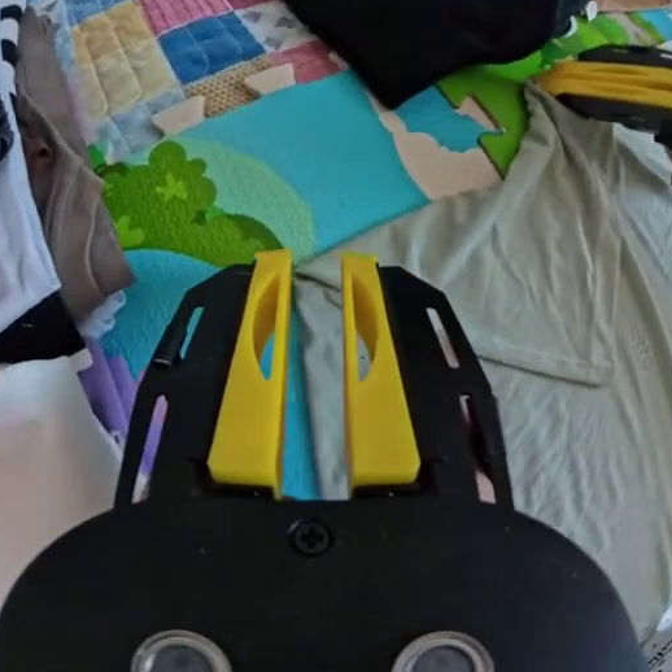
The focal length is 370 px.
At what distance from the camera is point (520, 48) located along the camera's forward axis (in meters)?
0.242

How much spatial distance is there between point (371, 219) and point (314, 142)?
81 millimetres

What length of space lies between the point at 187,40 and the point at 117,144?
0.133 meters

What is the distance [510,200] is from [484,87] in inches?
5.02

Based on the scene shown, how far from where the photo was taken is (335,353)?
0.856 ft

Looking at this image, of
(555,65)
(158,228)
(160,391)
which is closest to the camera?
(160,391)

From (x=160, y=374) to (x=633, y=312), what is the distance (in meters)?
0.406

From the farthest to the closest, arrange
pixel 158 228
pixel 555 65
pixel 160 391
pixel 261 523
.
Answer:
pixel 555 65
pixel 158 228
pixel 160 391
pixel 261 523

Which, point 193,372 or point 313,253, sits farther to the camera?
point 313,253

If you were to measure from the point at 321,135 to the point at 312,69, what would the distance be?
0.255 ft

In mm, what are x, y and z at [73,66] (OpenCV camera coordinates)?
(-266, -251, 237)

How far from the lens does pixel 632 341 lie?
300mm

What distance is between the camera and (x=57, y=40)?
232 mm

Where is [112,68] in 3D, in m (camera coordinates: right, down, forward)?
(-0.218, -0.243, 0.244)

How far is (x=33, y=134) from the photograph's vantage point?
0.591 ft

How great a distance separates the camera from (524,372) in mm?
282

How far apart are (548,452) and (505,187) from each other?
0.233 metres

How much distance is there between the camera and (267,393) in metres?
0.079

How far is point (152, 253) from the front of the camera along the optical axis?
24.5 cm

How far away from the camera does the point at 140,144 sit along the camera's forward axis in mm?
246

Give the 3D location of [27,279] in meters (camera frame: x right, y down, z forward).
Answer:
(-0.147, -0.018, 0.137)

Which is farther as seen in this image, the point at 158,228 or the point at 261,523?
the point at 158,228
